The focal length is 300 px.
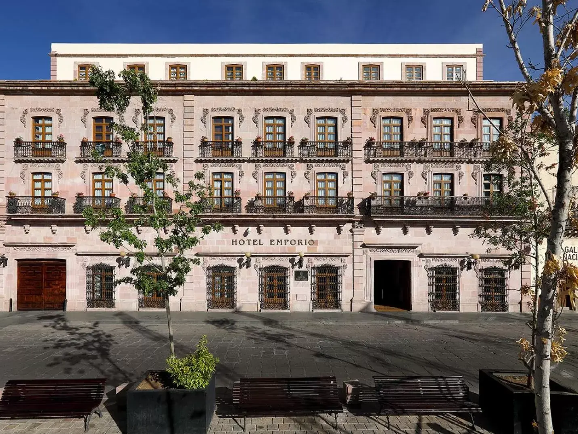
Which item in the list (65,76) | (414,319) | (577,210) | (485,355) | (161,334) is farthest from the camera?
(65,76)

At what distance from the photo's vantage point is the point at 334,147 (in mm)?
17971

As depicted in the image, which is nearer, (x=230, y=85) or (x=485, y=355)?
(x=485, y=355)

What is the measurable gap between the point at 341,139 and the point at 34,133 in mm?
18384

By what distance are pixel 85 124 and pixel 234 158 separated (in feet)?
30.2

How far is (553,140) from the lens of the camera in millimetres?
7269

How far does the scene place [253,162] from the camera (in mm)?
17907

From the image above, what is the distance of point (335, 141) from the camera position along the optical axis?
58.3 ft

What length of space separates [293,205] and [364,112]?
23.4ft

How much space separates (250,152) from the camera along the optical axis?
18093 mm

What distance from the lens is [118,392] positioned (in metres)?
6.96

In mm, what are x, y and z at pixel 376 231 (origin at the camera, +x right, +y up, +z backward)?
(5151, -825, -17707)

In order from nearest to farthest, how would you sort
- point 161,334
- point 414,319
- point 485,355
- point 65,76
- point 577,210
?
point 577,210, point 485,355, point 161,334, point 414,319, point 65,76

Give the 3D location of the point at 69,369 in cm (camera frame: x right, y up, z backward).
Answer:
(-703, -487, -957)

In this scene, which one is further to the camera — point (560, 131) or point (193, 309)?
point (193, 309)

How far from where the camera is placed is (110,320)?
1529cm

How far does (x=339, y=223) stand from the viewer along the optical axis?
17.6 meters

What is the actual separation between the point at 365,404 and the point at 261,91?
54.2 feet

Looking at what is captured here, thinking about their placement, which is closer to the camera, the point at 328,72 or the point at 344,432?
the point at 344,432

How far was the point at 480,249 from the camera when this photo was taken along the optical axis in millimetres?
17435

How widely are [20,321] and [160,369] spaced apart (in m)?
11.3

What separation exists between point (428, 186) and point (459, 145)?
9.92 ft

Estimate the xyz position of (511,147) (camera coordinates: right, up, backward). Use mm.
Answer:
(3467, 1082, -4699)
